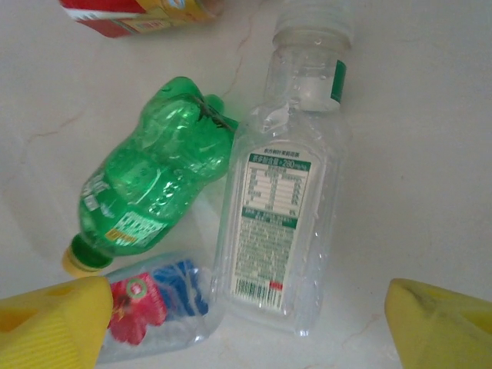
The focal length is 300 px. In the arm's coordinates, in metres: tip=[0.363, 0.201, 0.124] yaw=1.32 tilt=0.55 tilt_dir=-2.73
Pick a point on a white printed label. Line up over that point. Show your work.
White printed label: at (273, 207)
Going straight down, the gripper lands at: (283, 255)
Error right in the image ~ -0.004 m
Error up in the image ~ 0.022 m
Image right, in the arm's axes = (cos(yaw), sin(yaw)) = (cos(1.32), sin(1.32)) = (0.248, 0.969)
Image up, in the arm's axes = (-sin(yaw), cos(yaw)) = (-0.969, 0.248)
Move = error right * image right + error up * image up = -0.004 * (0.248, 0.969) + 0.022 * (-0.969, 0.248) = (-0.022, 0.002) m
Target = tip + move = (0.363, 0.201) + (-0.022, 0.002) = (0.341, 0.203) m
Distance to move = sqrt((-0.022)**2 + 0.002**2) = 0.022 m
Lined up before moving (within 0.02 m)? 0.022 >= 0.02, so no
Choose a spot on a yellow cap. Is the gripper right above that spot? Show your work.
Yellow cap: at (75, 262)
Going straight down, the gripper lands at: (283, 255)
Error right in the image ~ -0.151 m
Error up in the image ~ -0.026 m
Image right, in the arm's axes = (cos(yaw), sin(yaw)) = (cos(1.32), sin(1.32)) = (0.248, 0.969)
Image up, in the arm's axes = (-sin(yaw), cos(yaw)) = (-0.969, 0.248)
Move = error right * image right + error up * image up = -0.151 * (0.248, 0.969) + (-0.026) * (-0.969, 0.248) = (-0.012, -0.153) m
Target = tip + move = (0.363, 0.201) + (-0.012, -0.153) = (0.351, 0.048) m
Distance to move = sqrt((-0.012)**2 + (-0.153)**2) = 0.153 m
Lined up (within 0.02 m)? 0.153 >= 0.02, so no
